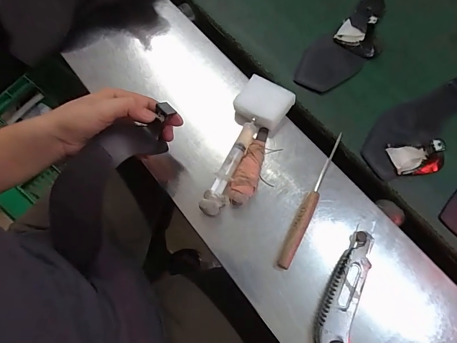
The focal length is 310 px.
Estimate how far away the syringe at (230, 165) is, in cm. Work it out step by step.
Edge pixels: (254, 119), (202, 211)
Real span parallel to the image plane ≈ 13.7 cm
Span in pixels = √((254 - 202)² + (211 - 119)²) = 106 px
Distance = focal length × real span / span in pixels = 310 × 13.7 / 106 = 40.1 cm
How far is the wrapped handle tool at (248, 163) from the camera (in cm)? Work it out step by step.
Edge pixels: (268, 130), (233, 205)
Real span parallel to the image plane ≈ 10.6 cm
Span in pixels = √((268 - 233)² + (205 - 130)²) = 83 px
Distance = focal length × real span / span in pixels = 310 × 10.6 / 83 = 39.6 cm
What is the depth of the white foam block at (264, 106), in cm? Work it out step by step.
Edge pixels: (241, 88), (286, 115)
Real span parallel to the image plane ≈ 7.1 cm
Span in pixels = √((286 - 241)² + (115 - 88)²) = 52 px
Distance = focal length × real span / span in pixels = 310 × 7.1 / 52 = 42.3 cm
